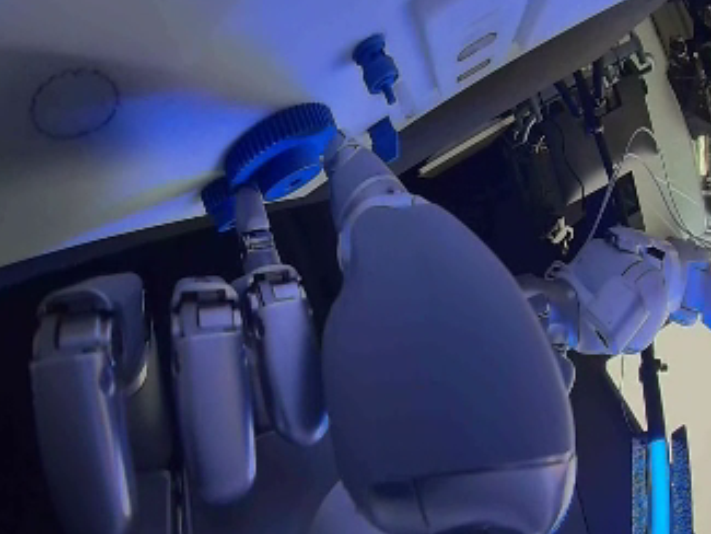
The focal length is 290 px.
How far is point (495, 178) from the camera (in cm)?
226.5
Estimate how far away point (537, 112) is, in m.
1.031
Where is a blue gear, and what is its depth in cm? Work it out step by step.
Position in the image: (281, 152)
Endpoints: (230, 187), (330, 121)
Size in pixels = √((330 − 230)² + (187 − 121)²) = 120 px
Physical size ≈ 5.4 cm
Distance = focal length × physical size / size in pixels = 290 × 5.4 / 120 = 13.1 cm
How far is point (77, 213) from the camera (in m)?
0.095
